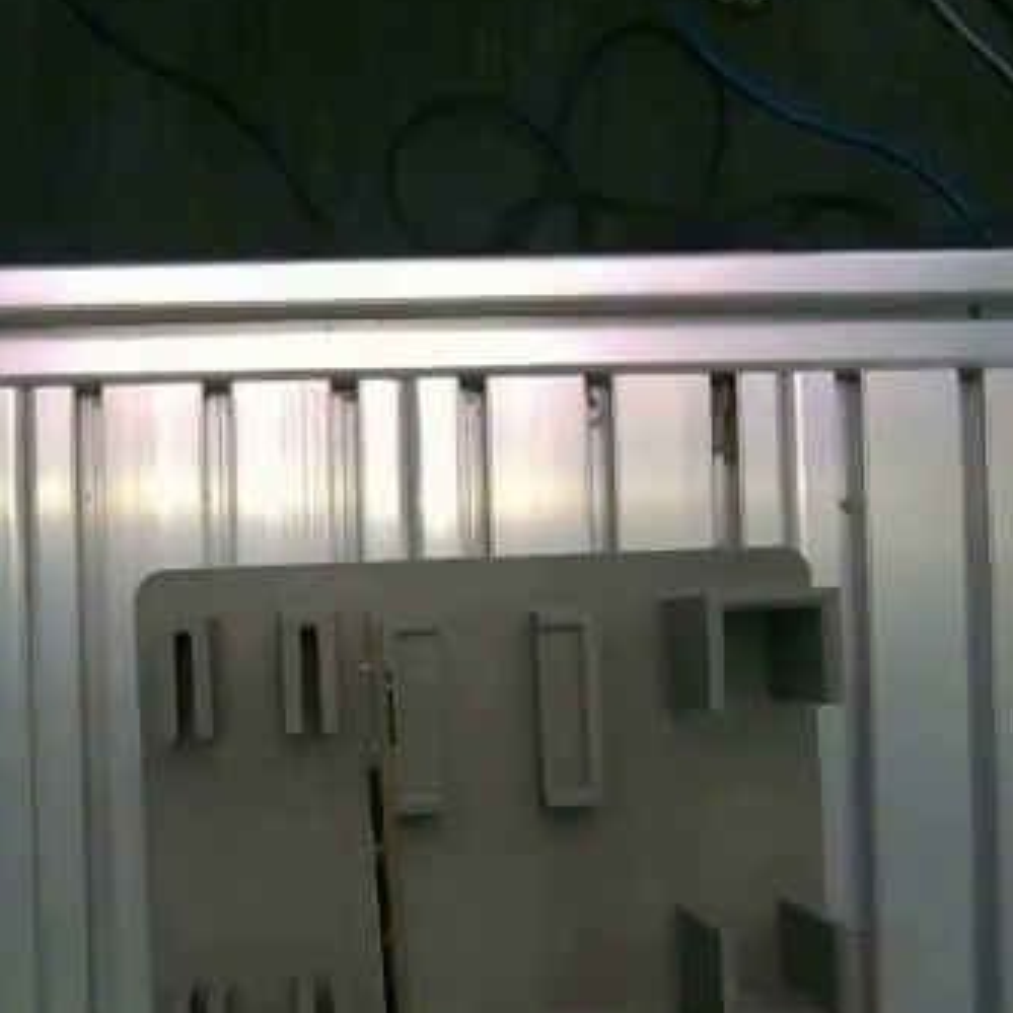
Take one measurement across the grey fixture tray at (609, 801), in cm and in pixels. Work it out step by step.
True size ≈ 20.4 cm
Opposite edges: (153, 892), (818, 867)
Size in pixels = √((818 - 153)² + (892 - 867)²) = 665 px
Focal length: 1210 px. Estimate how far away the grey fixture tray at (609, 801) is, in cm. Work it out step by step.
Distance from the camera = focal length × true size / size in pixels = 1210 × 20.4 / 665 = 37.1 cm
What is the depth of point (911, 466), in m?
0.38
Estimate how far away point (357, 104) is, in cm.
120.4
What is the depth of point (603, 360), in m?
0.38
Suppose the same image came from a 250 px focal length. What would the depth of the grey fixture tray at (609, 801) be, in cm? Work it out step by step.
Distance from the camera = focal length × true size / size in pixels = 250 × 20.4 / 665 = 7.7 cm
